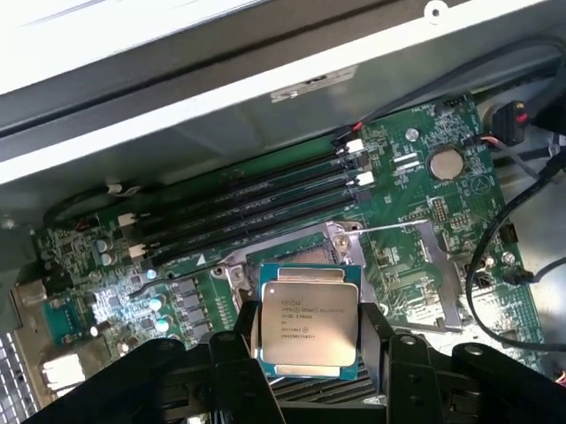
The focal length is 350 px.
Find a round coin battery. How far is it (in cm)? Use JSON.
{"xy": [447, 162], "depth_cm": 21.7}
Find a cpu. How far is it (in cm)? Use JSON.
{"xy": [309, 322], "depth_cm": 13.8}
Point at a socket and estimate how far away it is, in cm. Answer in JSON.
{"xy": [296, 252], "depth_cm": 22.5}
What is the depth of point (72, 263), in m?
0.235
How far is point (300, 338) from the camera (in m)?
0.138
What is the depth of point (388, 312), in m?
0.228
